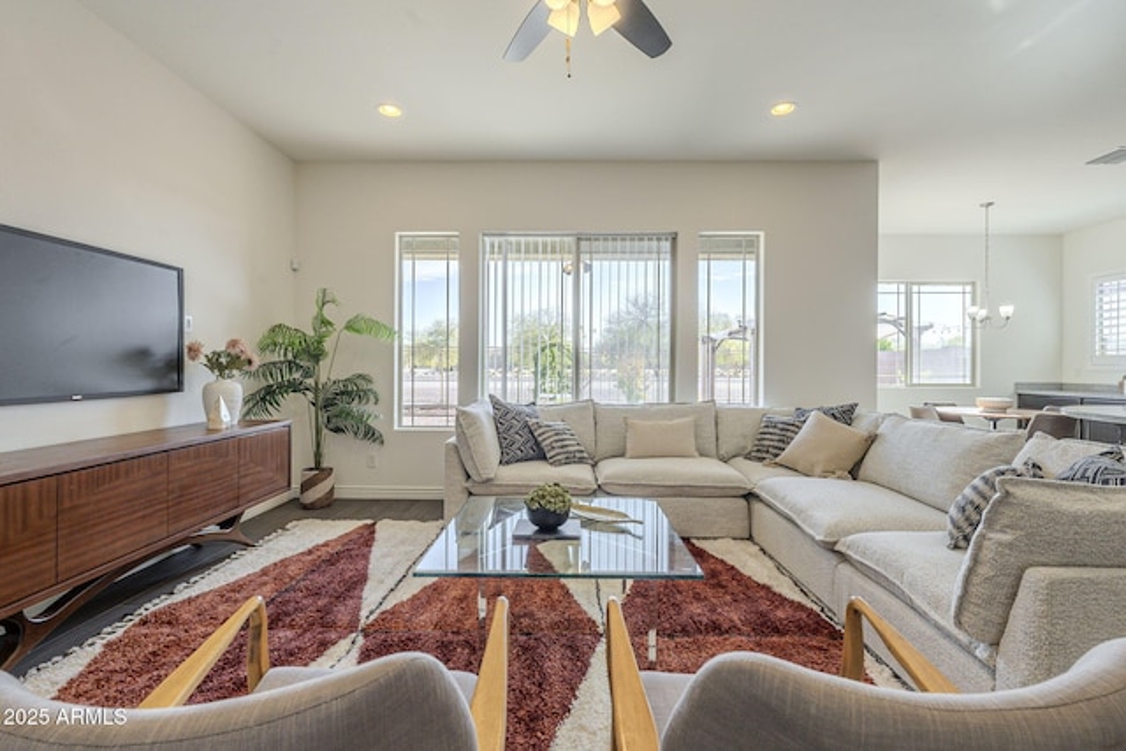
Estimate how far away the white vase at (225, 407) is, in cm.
284.6
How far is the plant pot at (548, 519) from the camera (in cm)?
207.6
